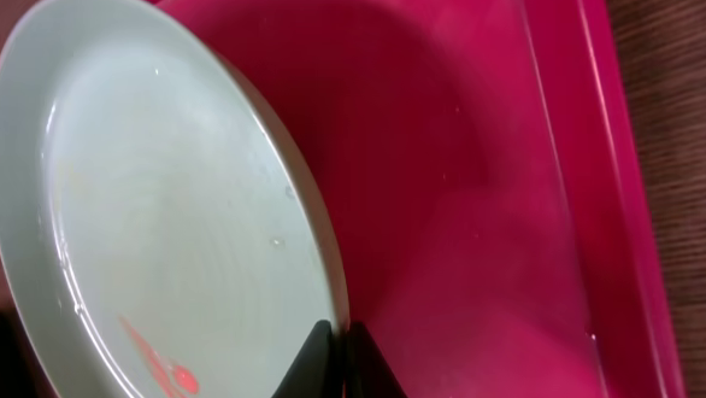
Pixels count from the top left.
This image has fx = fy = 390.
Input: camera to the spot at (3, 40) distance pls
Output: Around 21.9 centimeters.
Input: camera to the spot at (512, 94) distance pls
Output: Around 11.2 centimeters.
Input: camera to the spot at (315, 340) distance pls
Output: Around 8.0 centimeters.
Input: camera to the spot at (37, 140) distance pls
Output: Around 16.2 centimeters.
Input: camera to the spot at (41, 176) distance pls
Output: Around 17.0 centimeters.
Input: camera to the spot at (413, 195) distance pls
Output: Around 13.0 centimeters.
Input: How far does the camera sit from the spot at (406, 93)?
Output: It's roughly 12.4 centimeters from the lens.
